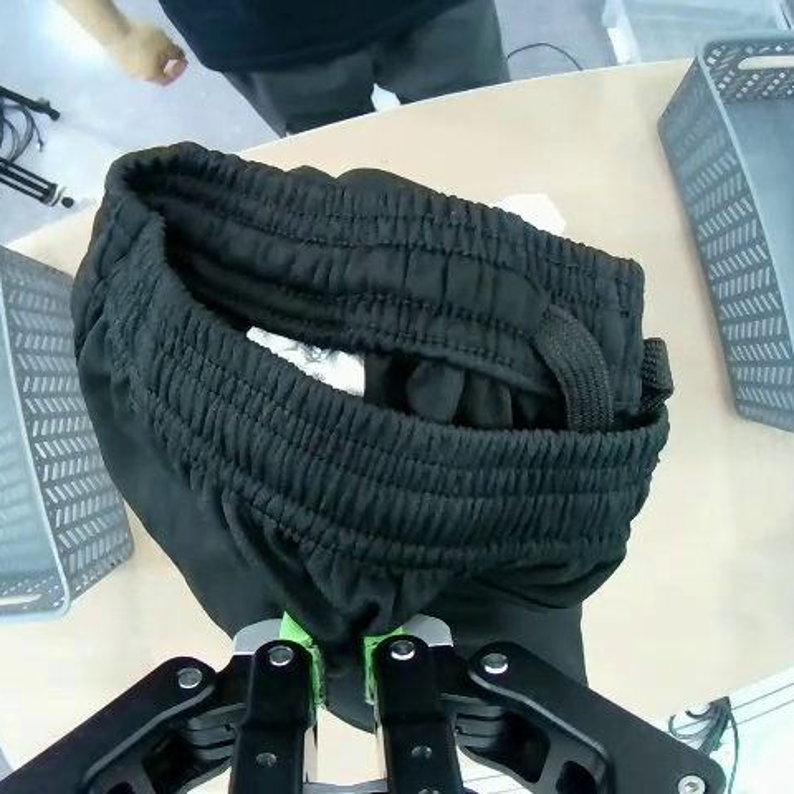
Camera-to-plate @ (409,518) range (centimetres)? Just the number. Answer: Not in view
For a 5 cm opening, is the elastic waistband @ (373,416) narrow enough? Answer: No
